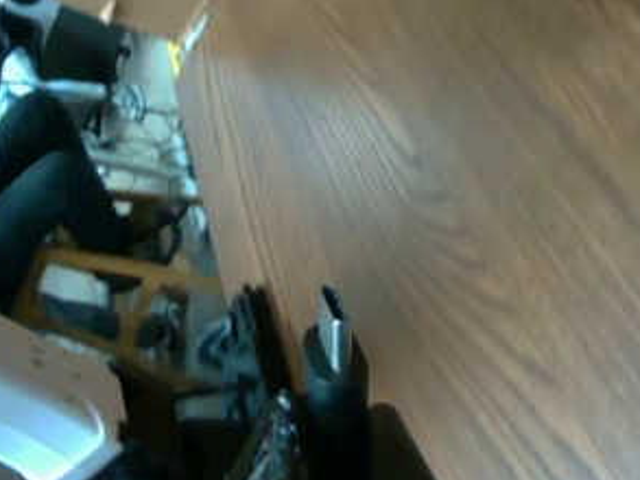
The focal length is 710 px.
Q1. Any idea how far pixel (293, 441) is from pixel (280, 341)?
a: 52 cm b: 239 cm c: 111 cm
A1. a

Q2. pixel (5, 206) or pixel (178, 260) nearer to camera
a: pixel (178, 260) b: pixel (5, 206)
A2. b

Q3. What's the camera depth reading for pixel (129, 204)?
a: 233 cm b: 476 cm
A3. a

